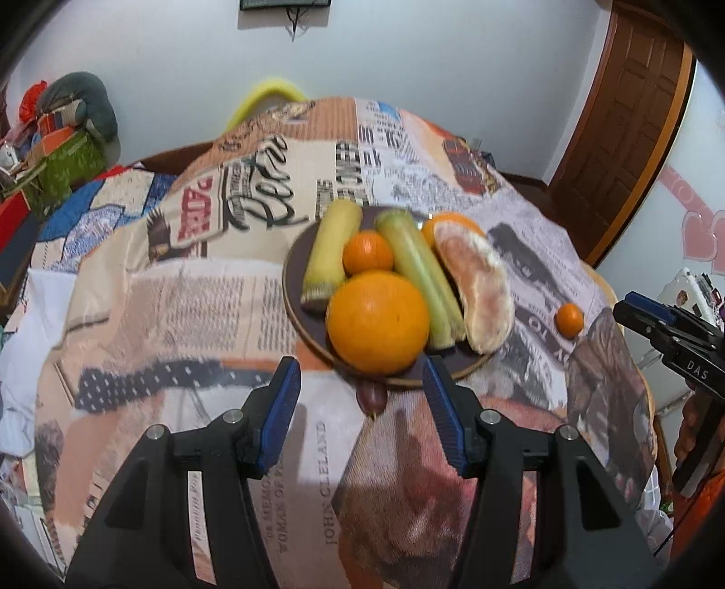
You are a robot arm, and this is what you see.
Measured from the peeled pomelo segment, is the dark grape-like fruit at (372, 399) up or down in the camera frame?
Down
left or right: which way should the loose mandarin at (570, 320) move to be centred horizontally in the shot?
Left
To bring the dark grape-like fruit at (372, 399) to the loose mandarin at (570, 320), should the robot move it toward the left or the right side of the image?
Right
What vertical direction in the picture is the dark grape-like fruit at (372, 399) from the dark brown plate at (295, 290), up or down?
Down
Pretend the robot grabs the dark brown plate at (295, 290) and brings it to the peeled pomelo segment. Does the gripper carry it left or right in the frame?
Right
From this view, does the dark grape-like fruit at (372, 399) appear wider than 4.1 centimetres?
No
